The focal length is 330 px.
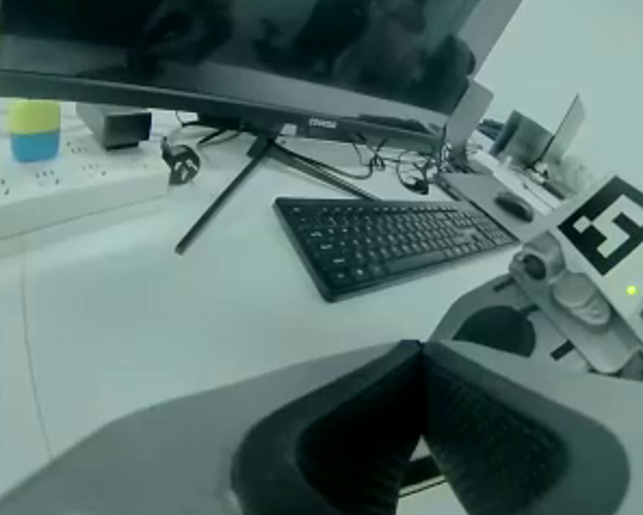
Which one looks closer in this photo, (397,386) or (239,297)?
(397,386)

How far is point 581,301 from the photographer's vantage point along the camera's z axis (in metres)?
0.142

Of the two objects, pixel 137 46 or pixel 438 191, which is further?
pixel 438 191

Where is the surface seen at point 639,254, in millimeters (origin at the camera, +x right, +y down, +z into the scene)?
(149, 7, 111)

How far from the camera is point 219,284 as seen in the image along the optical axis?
28.9cm

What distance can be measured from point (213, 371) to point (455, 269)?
0.340 meters

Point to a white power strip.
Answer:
[40,195]

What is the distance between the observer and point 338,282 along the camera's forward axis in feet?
1.040

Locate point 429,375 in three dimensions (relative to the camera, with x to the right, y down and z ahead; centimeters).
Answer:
(3.4, 4.1, 10.5)

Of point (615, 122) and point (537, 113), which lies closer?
point (615, 122)

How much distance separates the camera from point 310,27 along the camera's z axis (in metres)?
0.260

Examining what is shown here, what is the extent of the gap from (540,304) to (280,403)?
0.165 metres

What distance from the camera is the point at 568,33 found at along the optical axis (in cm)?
145.9

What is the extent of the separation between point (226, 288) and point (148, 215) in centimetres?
10.9

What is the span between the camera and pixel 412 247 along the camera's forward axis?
41.1 cm

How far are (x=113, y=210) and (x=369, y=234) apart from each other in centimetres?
27.0

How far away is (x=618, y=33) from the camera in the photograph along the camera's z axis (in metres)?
1.213

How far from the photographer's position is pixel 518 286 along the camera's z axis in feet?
0.626
